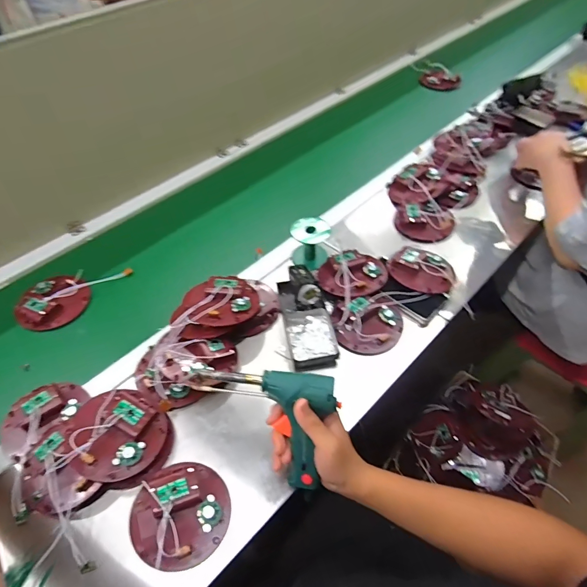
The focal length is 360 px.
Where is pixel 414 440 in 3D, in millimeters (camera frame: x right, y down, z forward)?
(293, 359, 837)

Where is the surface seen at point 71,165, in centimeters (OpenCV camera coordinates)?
(-62.2, -34.6, 109.1)

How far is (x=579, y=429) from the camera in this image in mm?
1405

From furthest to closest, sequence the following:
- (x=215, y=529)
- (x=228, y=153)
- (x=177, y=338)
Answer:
(x=228, y=153) → (x=177, y=338) → (x=215, y=529)

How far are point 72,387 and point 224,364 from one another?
0.236 metres

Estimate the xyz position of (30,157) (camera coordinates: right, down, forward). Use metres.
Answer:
(-0.679, -0.339, 1.009)

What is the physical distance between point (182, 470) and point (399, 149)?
47.32 inches

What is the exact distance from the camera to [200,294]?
0.596 metres

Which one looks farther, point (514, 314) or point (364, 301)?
point (514, 314)

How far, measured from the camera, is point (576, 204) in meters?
0.689

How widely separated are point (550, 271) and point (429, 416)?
16.83 inches

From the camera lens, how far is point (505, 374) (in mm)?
1367

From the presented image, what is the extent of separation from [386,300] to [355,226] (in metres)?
0.290

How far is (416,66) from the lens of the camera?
1.249 meters

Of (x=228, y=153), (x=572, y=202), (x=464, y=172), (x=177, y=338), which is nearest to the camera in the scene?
(x=177, y=338)

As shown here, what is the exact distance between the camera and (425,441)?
2.697ft

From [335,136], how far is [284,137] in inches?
6.76

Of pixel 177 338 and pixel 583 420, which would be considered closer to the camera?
pixel 177 338

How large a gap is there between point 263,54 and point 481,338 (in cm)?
120.5

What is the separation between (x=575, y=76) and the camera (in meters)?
1.272

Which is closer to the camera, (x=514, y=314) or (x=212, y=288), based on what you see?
(x=212, y=288)

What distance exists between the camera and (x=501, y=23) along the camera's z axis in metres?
1.611

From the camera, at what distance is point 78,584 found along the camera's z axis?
45.3cm
